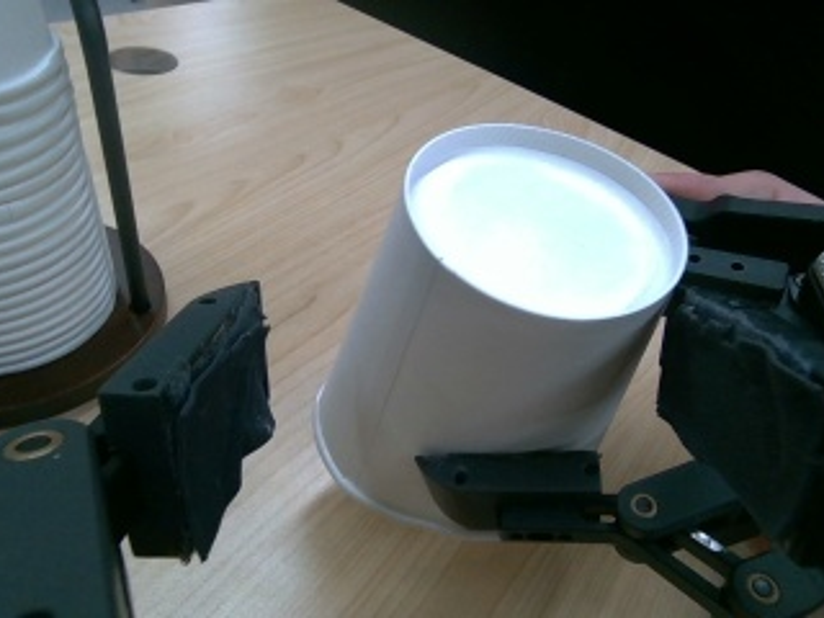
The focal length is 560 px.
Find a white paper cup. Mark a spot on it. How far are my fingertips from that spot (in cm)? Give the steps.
Where the fingertips would meet: at (456, 346), depth: about 11.4 cm
White paper cup: at (529, 266), depth: about 10.8 cm
Ahead = object depth - fingertip depth = 10.8 - 11.4 = -0.6 cm
Right of the fingertips: about 1.4 cm
Down from the fingertips: about -1.6 cm
Total distance = sqrt(ahead^2 + right^2 + down^2) = sqrt((-0.6)^2 + 1.4^2 + (-1.6)^2) = 2.2 cm
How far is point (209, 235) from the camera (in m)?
0.28
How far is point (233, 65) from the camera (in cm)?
42.8
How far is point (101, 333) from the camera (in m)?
0.21
